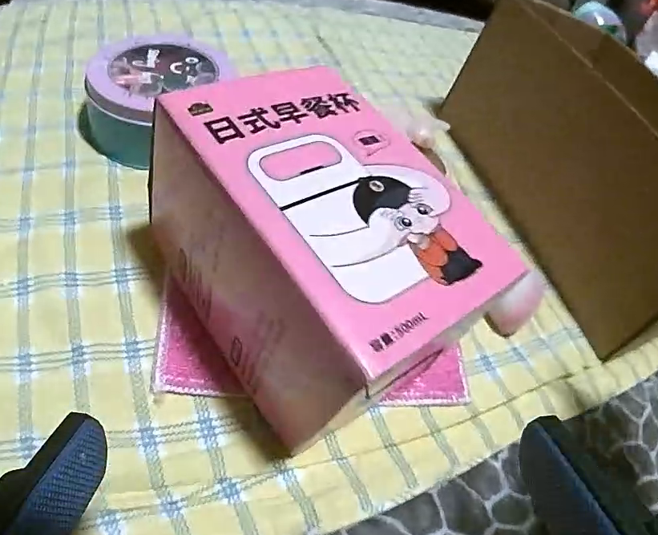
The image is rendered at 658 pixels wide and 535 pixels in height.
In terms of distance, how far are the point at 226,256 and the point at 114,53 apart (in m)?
0.215

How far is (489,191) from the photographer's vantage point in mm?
413

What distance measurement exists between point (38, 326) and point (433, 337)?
19.1 centimetres

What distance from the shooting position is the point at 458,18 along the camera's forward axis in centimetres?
70.3

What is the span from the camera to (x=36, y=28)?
1.219 ft

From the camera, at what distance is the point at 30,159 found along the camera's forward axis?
0.919 ft

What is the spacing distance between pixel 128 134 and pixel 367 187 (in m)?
0.175

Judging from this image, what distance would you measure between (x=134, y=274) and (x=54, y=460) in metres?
0.185

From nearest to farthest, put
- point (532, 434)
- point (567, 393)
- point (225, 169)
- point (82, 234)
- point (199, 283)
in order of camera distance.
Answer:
point (532, 434) → point (225, 169) → point (199, 283) → point (82, 234) → point (567, 393)

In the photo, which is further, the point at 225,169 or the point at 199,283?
the point at 199,283

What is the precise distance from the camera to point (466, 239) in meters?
0.197

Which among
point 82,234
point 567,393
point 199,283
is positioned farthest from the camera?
point 567,393

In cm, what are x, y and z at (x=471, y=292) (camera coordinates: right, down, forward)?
(5.4, 0.9, 18.1)

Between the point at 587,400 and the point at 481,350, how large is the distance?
0.093 m

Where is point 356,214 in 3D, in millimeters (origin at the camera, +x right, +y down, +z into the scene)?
(10, -20, 185)

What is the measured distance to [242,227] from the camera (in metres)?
0.175

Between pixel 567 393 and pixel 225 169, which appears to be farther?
pixel 567 393

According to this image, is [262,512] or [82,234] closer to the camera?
[262,512]

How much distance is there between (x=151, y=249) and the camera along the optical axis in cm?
27.0

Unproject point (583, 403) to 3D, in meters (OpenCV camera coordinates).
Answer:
(0.175, 0.091, 0.298)

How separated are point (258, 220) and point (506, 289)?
0.104 metres

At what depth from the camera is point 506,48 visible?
1.210 ft

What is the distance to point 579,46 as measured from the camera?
17.57 inches
